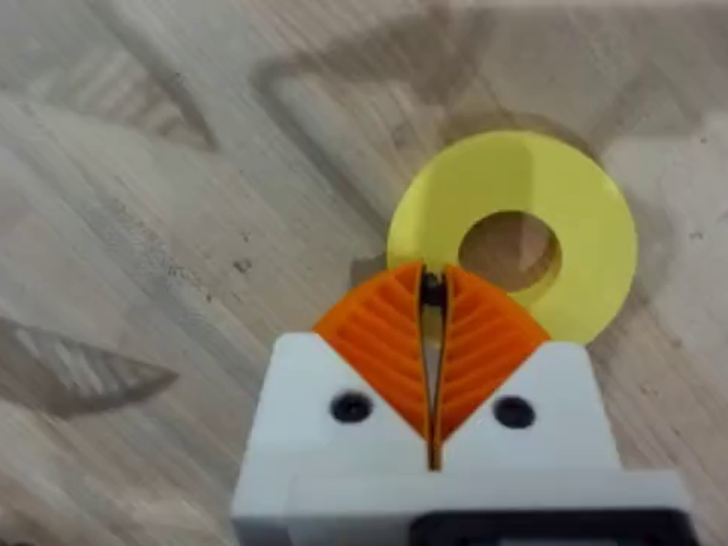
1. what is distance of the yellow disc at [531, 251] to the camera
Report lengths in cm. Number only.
21.0
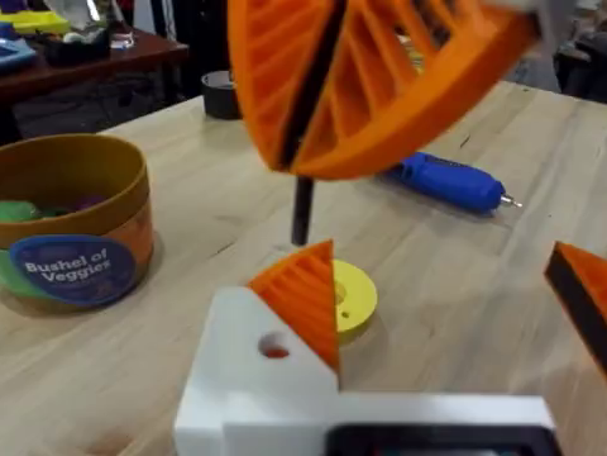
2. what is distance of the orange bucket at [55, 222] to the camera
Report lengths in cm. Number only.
32.5
